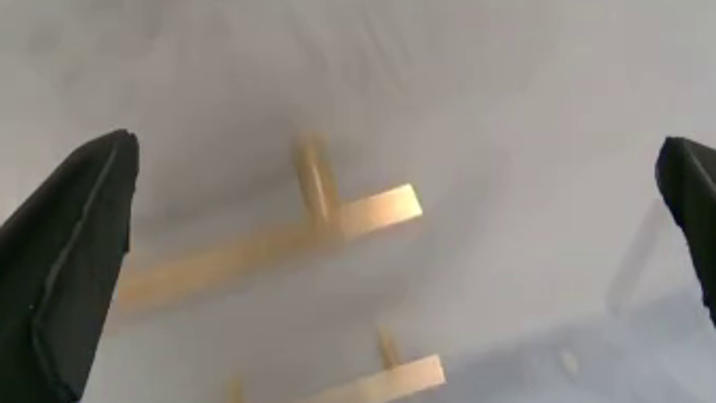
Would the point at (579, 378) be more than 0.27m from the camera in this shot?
yes
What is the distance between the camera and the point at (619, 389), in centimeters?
Maybe 60.8cm.
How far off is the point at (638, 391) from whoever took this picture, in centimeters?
The depth is 60.4cm.
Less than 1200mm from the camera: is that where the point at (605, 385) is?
yes
